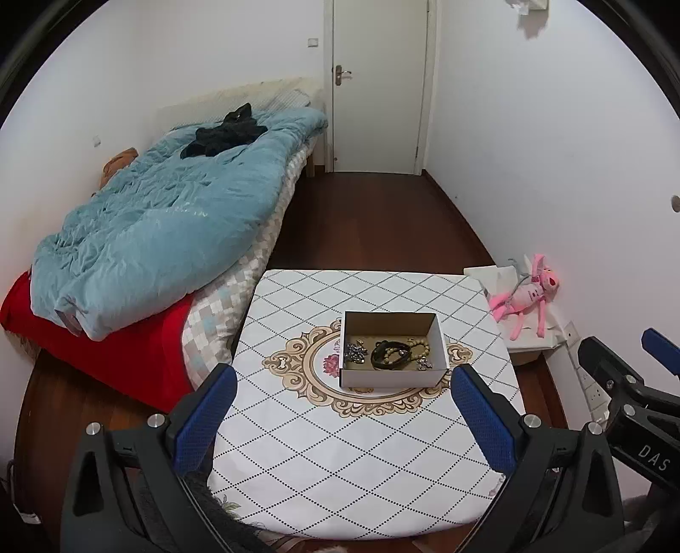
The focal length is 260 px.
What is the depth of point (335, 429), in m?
0.373
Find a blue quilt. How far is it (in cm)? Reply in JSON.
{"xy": [171, 221], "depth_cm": 49.3}
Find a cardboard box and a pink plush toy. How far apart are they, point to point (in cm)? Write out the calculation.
Cardboard box: at (369, 327), depth ≈ 48.4 cm
Pink plush toy: at (520, 300), depth ≈ 83.0 cm
Gap in the image plane ≈ 63.5 cm
Depth gap = 83.0 - 48.4 = 34.6 cm
Total distance = √(gap in the image plane² + depth gap²) = √(63.5² + 34.6²) = 72.3 cm
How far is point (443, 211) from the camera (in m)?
1.791
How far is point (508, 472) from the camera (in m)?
0.053
